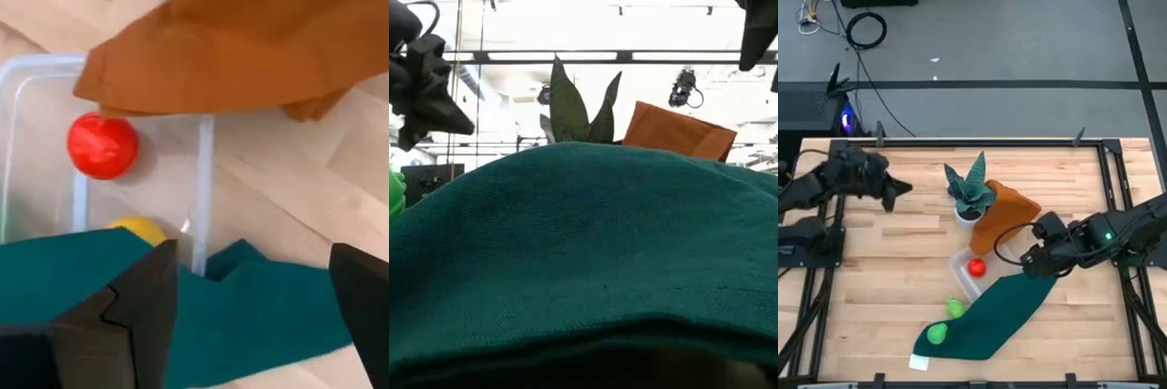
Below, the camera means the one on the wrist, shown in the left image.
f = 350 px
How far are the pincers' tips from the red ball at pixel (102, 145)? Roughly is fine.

Around 20 cm to the red ball at pixel (102, 145).

